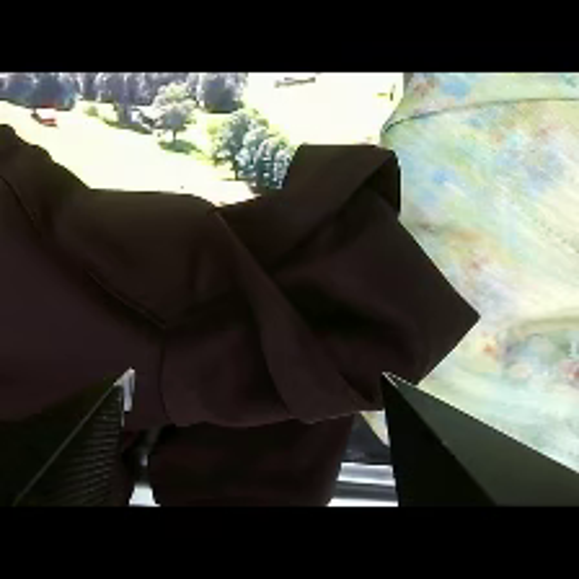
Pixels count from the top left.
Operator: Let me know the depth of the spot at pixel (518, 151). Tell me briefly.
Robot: Approximately 0.346 m.
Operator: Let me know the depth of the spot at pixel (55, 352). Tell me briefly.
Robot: Approximately 0.310 m.
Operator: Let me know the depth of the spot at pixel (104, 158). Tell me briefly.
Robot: Approximately 0.358 m.
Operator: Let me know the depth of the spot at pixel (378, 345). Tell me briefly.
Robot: Approximately 0.283 m.
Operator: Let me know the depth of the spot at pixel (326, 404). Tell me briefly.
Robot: Approximately 0.258 m.
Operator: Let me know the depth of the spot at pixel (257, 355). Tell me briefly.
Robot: Approximately 0.278 m.
